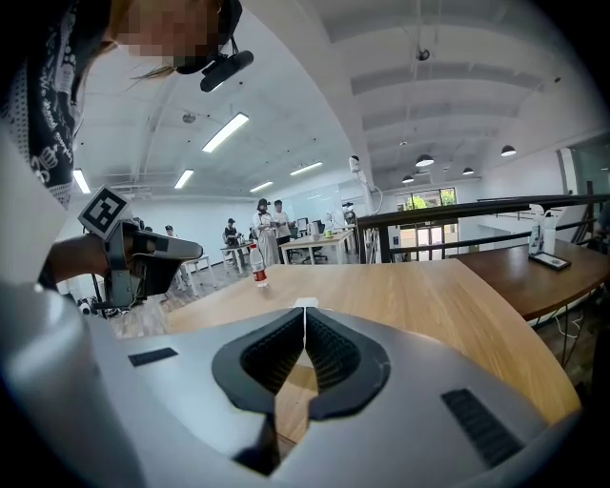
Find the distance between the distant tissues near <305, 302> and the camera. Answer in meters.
0.32 m
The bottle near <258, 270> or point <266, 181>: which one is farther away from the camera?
Point <266, 181>
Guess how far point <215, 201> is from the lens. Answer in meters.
5.04 m
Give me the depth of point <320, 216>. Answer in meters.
5.41 m
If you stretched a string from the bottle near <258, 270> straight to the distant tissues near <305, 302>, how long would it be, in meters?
0.44 m
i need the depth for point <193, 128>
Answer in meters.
2.21 m
